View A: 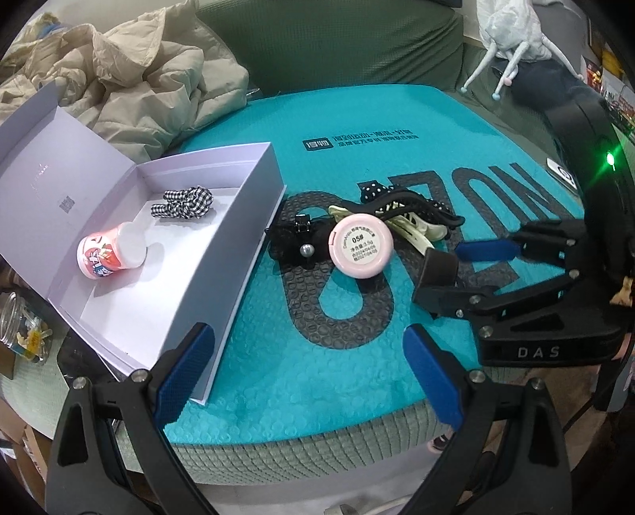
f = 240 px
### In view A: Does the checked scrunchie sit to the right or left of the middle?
Left

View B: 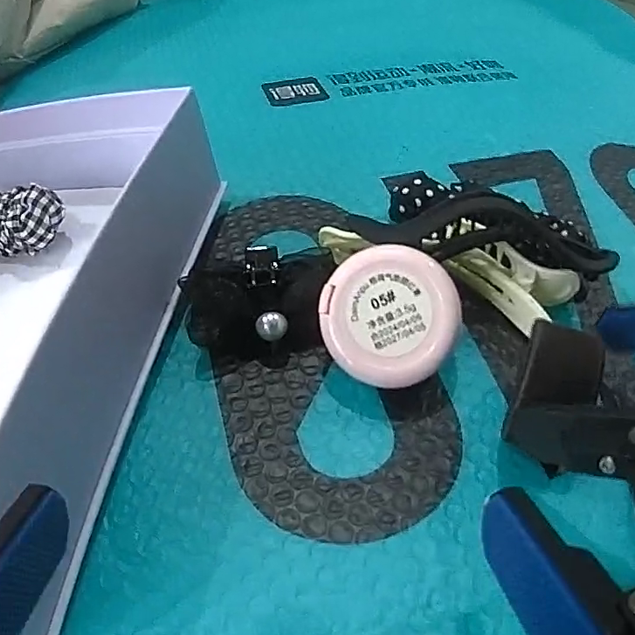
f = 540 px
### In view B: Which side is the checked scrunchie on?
Left

